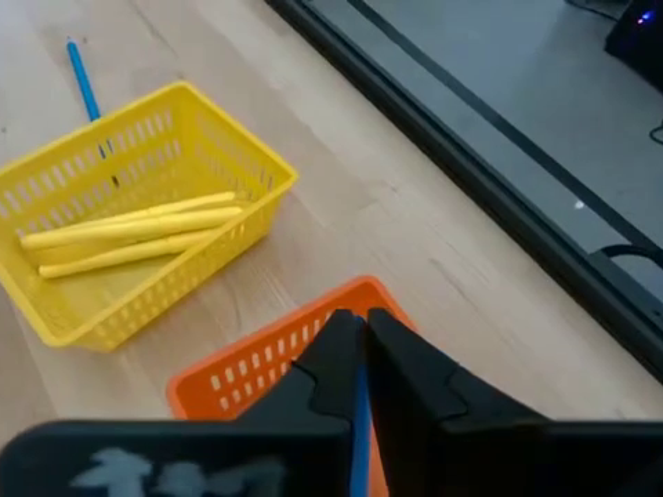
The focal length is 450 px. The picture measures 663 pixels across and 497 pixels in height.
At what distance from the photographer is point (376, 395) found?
3.47 inches

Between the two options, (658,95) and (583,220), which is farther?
(658,95)

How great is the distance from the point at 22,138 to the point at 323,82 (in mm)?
244

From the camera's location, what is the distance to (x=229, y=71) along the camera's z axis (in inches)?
15.28

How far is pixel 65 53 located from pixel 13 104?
0.070 metres

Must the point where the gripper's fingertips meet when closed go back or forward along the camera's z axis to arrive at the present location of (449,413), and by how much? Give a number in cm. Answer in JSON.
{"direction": "back", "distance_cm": 5.0}

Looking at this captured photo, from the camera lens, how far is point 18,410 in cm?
22.3

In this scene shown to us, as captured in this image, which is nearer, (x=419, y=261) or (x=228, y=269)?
(x=228, y=269)

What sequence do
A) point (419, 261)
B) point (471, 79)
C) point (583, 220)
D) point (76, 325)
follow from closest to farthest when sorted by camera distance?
point (76, 325)
point (419, 261)
point (583, 220)
point (471, 79)

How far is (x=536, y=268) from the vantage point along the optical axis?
31.6cm

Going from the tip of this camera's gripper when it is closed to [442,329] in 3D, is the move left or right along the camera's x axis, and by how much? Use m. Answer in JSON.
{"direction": "right", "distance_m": 0.063}

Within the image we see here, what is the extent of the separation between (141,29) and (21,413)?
34.1 centimetres

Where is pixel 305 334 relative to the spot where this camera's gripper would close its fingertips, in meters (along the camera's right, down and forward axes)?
(-0.020, 0.025, 0.115)

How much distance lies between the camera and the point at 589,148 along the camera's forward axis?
5.419 feet

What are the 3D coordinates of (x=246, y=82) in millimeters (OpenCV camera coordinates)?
(-74, -144, 383)

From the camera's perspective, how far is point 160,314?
0.261 metres

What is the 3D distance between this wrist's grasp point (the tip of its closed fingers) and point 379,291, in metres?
0.117

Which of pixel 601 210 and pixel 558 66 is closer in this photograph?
pixel 601 210

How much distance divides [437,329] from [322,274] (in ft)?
0.263

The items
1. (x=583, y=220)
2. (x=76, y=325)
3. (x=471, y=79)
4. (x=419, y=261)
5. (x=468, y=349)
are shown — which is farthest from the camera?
(x=471, y=79)

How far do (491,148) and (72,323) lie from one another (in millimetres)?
1581

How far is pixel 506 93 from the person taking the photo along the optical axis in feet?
5.855

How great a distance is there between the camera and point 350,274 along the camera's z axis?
29.4 centimetres

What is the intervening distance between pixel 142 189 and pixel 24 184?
7.3 centimetres

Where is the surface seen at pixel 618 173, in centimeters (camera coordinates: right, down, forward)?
(101.3, -26.6, 159.9)

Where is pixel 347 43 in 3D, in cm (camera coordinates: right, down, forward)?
(1.4, -18.5, 40.2)

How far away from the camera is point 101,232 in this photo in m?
0.261
